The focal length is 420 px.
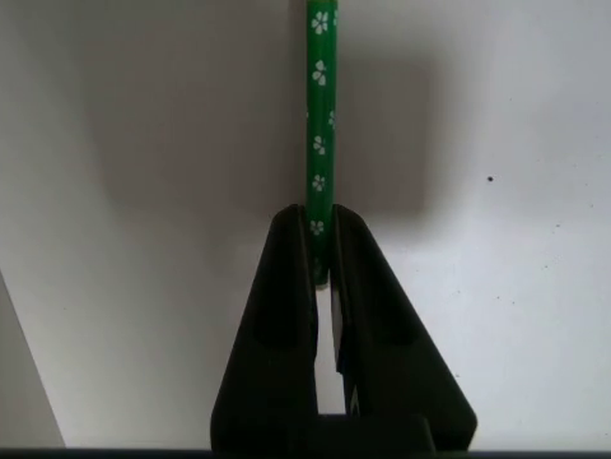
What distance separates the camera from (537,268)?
0.545 feet

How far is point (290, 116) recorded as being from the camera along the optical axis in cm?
14.1

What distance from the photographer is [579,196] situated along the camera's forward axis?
152 mm

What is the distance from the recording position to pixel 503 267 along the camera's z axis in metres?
0.163

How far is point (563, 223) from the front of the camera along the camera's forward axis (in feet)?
0.517

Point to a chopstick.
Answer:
[318, 103]

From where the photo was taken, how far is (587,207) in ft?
0.507

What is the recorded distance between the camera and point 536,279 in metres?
0.168

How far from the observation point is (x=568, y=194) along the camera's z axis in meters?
0.152
